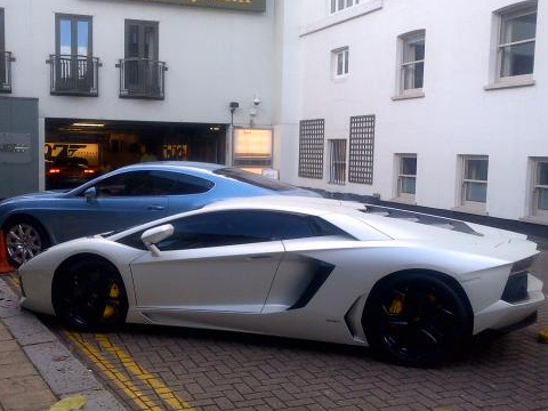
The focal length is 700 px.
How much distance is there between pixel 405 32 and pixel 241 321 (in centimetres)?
1393

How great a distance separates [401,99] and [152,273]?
13379 millimetres

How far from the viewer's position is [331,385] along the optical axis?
16.7ft

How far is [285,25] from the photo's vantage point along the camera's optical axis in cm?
2438

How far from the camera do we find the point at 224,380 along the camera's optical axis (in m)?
5.16

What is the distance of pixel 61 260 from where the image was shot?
21.0ft

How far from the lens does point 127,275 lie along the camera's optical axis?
20.3 feet

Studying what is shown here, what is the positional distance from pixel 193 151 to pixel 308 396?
76.0ft

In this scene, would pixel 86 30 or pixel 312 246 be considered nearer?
pixel 312 246

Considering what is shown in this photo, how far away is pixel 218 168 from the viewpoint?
9.84m

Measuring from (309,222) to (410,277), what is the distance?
40.6 inches

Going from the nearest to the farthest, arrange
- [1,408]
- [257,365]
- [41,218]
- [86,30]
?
[1,408] → [257,365] → [41,218] → [86,30]

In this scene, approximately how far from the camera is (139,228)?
638 centimetres

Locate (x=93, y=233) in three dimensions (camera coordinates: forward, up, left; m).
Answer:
(9.50, -0.38, 2.46)

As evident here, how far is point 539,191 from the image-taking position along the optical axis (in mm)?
14278

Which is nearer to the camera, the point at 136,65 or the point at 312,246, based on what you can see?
the point at 312,246

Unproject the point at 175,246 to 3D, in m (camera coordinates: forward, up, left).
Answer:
(6.19, -0.36, 0.87)

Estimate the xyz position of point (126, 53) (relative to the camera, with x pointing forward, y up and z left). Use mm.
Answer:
(23311, 5057, 4907)

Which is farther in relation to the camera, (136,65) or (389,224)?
(136,65)

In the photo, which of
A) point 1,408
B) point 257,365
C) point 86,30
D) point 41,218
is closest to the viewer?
point 1,408

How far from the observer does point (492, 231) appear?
6.60m

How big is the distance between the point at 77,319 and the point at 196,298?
3.99 feet
